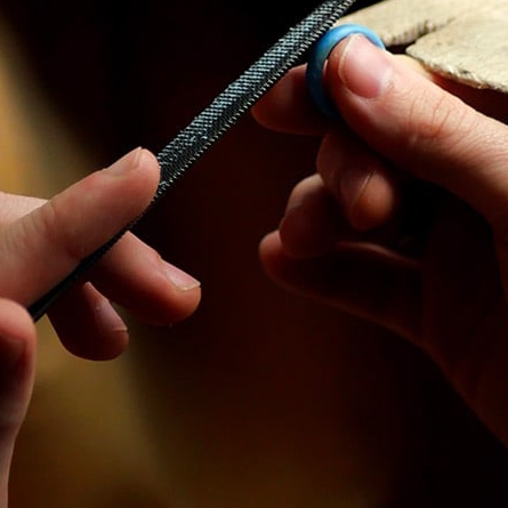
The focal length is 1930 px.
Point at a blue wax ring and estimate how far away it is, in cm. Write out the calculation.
Location: (322, 62)
Opposite edges: (312, 99), (352, 23)
Span in the image = √((352 − 312)² + (99 − 23)²) = 86 px
Physical span ≈ 2.1 cm
Distance = focal length × physical span ÷ span in the image = 1930 × 2.1 ÷ 86 = 47.1 cm
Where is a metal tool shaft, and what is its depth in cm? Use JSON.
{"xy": [227, 114], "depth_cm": 43.0}
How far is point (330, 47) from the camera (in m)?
0.46
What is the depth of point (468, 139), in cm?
45.8
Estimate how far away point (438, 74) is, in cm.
46.8
